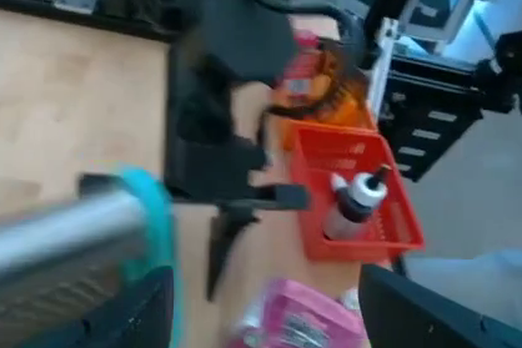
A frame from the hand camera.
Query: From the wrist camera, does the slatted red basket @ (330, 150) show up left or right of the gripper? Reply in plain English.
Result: To bring the tool in line with the slatted red basket @ (330, 150), nudge it right.
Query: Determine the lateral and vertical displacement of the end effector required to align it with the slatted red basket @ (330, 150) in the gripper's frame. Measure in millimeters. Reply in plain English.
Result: The sideways and vertical offset from the gripper's axis to the slatted red basket @ (330, 150) is 111 mm to the right and 43 mm down.
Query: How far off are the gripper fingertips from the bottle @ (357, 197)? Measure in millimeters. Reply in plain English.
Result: The Euclidean distance from the gripper fingertips to the bottle @ (357, 197) is 278 mm.
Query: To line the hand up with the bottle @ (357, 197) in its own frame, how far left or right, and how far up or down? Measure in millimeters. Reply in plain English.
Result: To line the gripper up with the bottle @ (357, 197) in its own frame, it should move 107 mm to the right and 60 mm down.
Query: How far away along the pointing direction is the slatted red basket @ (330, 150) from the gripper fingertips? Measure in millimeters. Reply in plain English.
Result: The forward distance from the fingertips along the tool axis to the slatted red basket @ (330, 150) is 378 mm.
